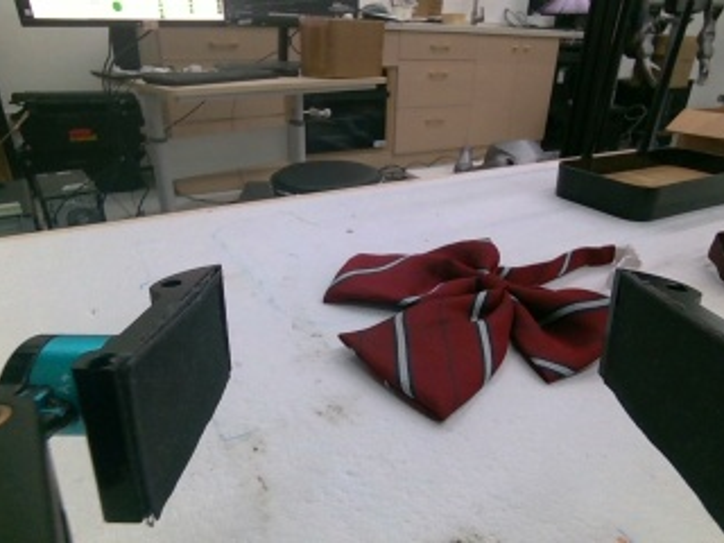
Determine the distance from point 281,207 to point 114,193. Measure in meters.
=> about 2.325 meters
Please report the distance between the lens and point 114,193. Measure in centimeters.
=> about 241.5 centimeters
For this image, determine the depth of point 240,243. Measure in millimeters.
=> about 349 millimeters
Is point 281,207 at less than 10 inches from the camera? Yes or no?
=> no
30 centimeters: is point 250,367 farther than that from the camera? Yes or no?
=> no
